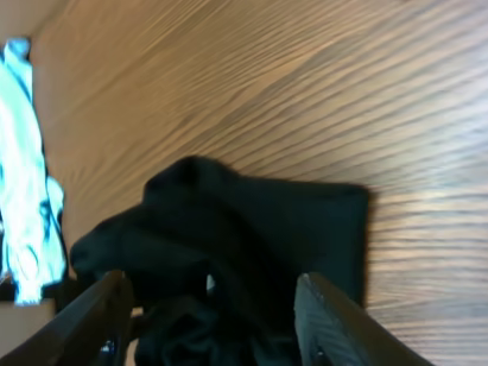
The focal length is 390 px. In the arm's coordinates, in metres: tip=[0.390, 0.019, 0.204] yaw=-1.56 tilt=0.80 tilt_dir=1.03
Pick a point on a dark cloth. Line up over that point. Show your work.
Dark cloth: pixel (248, 231)
Spot straight below the gripper: (426, 193)
Offset right in the image ~ -0.130 m
Offset up in the image ~ -0.044 m
Image right, in the arm's axes = (cos(yaw), sin(yaw)) = (cos(-1.56), sin(-1.56)) = (0.011, -1.000)
Image up, in the arm's axes = (-sin(yaw), cos(yaw)) = (1.000, 0.011)
Move = offset right * image right + offset up * image up = -0.130 * (0.011, -1.000) + (-0.044) * (1.000, 0.011) = (-0.045, 0.130) m
New position = tip + move = (0.390, 0.019) + (-0.045, 0.130) = (0.345, 0.149) m
Length of the move = sqrt((-0.045)**2 + 0.130**2) = 0.138 m
Lined up before moving (within 0.02 m)? 0.138 >= 0.02, so no
